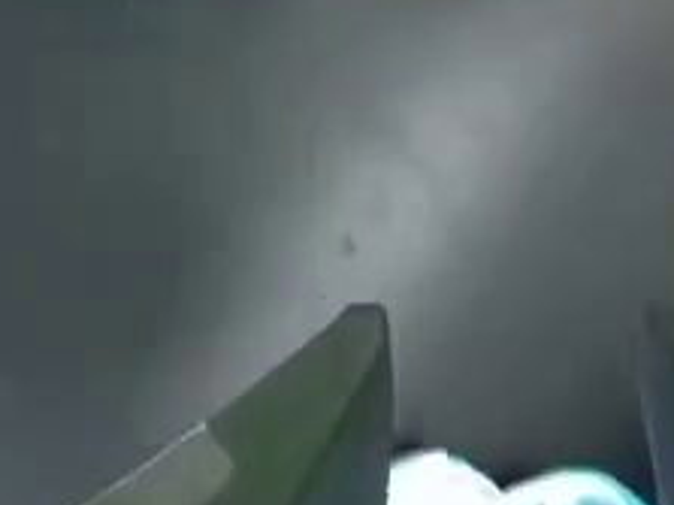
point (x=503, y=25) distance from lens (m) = 0.38
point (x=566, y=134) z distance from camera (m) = 0.39
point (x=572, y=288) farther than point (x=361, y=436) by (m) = 0.31
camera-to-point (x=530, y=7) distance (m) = 0.39
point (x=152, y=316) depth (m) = 0.37
